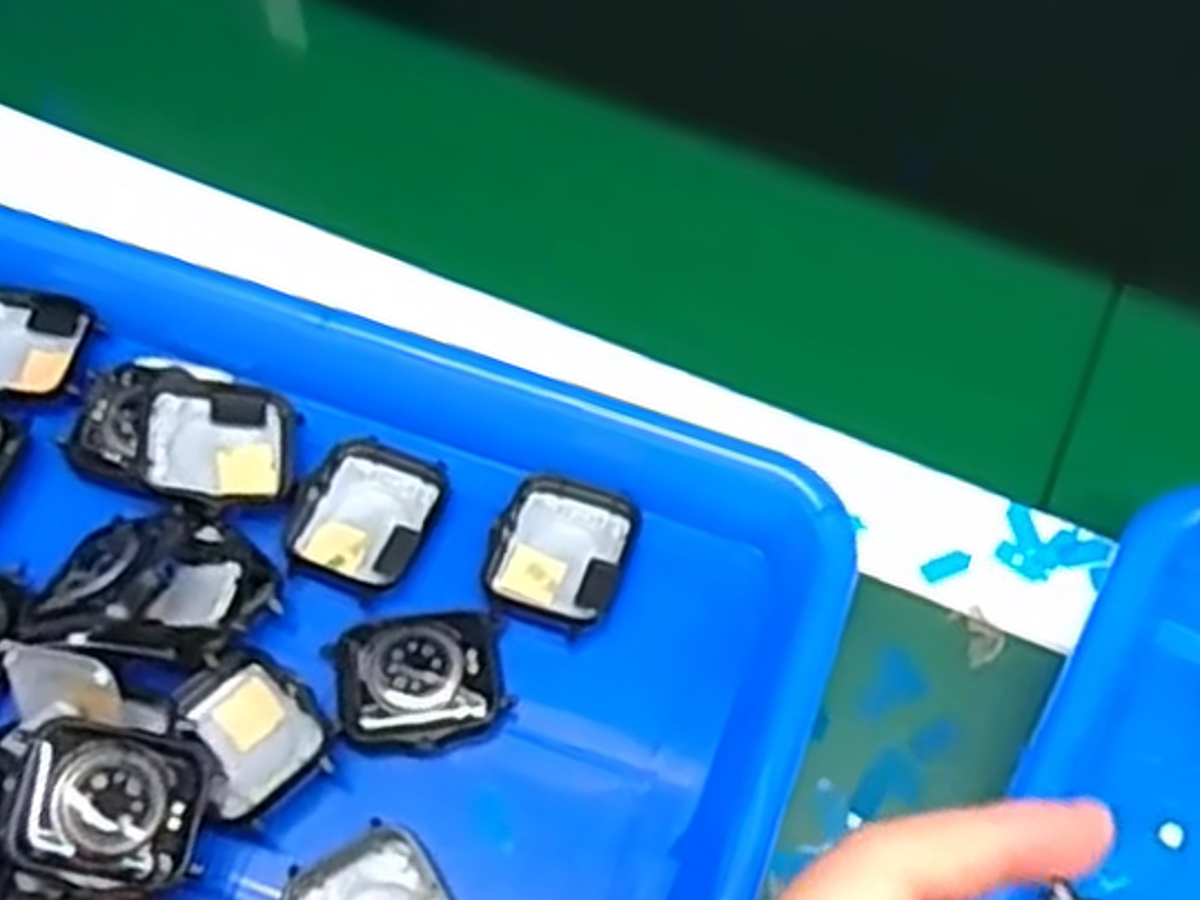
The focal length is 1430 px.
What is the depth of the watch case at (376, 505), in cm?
41.2
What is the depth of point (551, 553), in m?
0.404
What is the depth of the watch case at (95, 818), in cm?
34.2
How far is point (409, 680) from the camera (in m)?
0.375
